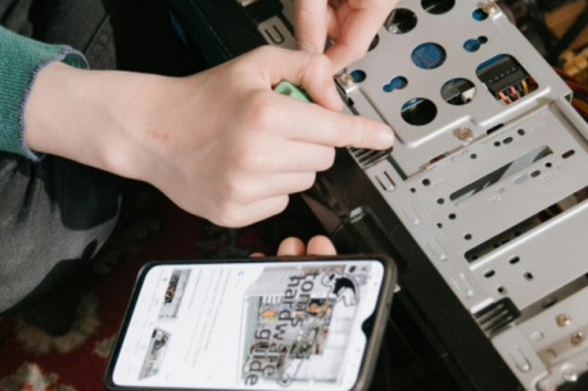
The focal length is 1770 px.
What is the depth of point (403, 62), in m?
1.041
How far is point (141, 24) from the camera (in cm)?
118.5
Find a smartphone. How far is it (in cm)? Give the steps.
Pixel: (253, 328)
Edges: (117, 341), (388, 313)
Apparent span = sqrt((388 - 117)**2 + (341 - 313)**2) = 272 px
Real span ~ 14.8 cm
Distance from the camera = focal length * real span / apparent span = 1770 * 14.8 / 272 = 96.3 cm
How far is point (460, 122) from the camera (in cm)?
100.7
